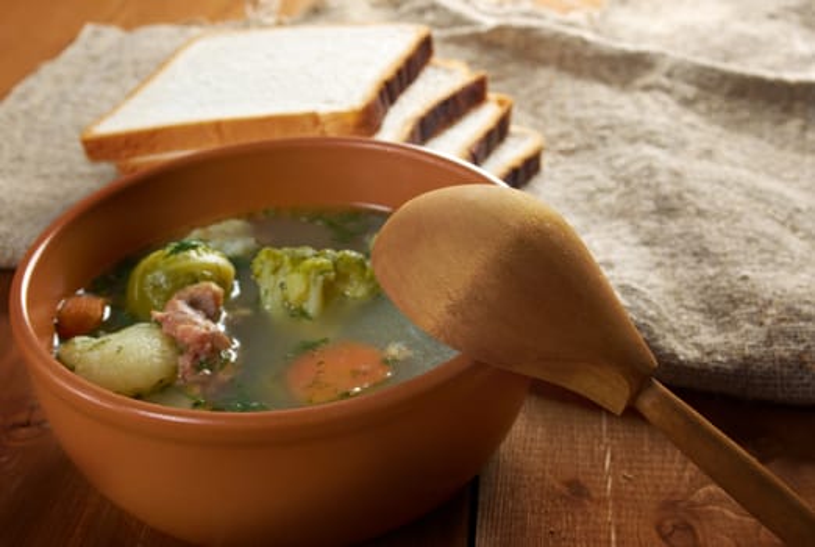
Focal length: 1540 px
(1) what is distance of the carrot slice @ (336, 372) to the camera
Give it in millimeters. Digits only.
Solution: 417
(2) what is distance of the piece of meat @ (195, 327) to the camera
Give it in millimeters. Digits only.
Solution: 426
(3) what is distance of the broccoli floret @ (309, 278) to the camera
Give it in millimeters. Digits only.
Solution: 441
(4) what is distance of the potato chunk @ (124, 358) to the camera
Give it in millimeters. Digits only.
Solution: 411
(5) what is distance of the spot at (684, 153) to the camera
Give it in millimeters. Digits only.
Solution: 583
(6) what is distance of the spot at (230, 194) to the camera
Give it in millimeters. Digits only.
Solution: 493
